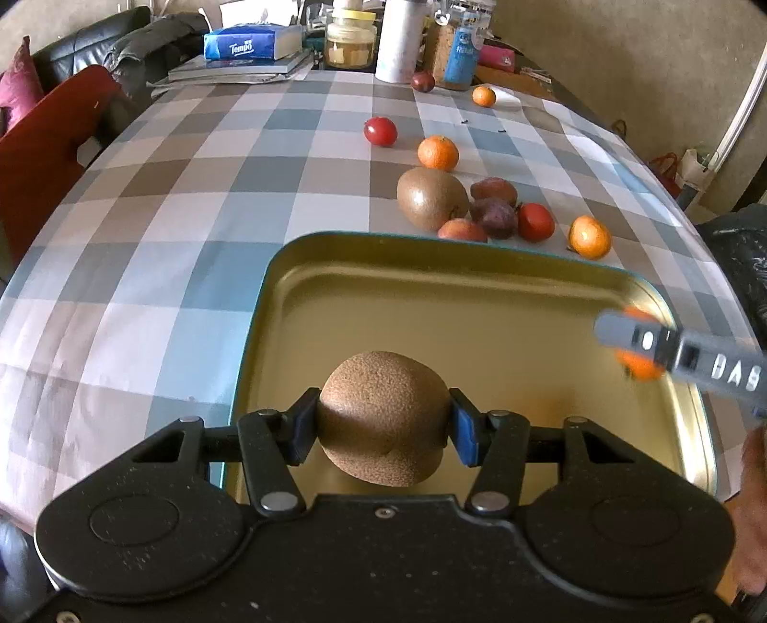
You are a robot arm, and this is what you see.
<question>Could you check which is nearer to the camera, the tissue box at (x=249, y=43) or the checked cloth at (x=191, y=191)?</question>
<answer>the checked cloth</answer>
<question>distance camera the white bottle at (x=400, y=40)</question>
<answer>447 mm</answer>
<question>Looking at the brown kiwi at (x=383, y=417), how wide is it?</question>
<answer>50 mm</answer>
<question>Could you tell me how far apart the white bottle at (x=400, y=40) and the brown kiwi at (x=383, y=417) really are?</question>
<answer>570 mm</answer>
<question>Please tell me whether the brown kiwi at (x=383, y=417) or the gold metal tray at (x=479, y=312) is farther from the camera.</question>
<answer>the gold metal tray</answer>
